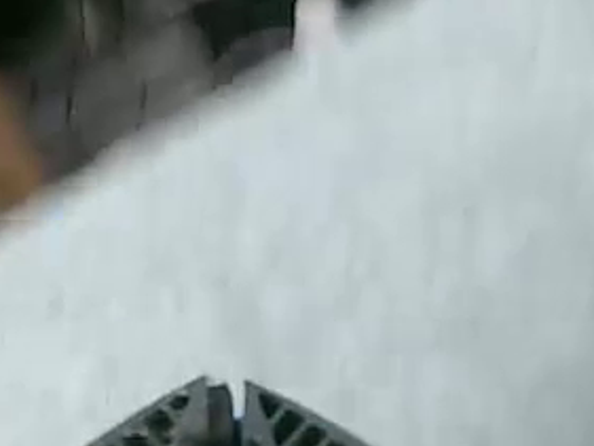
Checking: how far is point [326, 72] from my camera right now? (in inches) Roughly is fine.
19
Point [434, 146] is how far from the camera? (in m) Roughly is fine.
0.44
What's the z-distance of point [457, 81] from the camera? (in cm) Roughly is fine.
45
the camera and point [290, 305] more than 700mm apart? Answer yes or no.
no
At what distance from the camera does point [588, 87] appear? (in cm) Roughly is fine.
42
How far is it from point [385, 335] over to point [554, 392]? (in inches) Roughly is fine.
3
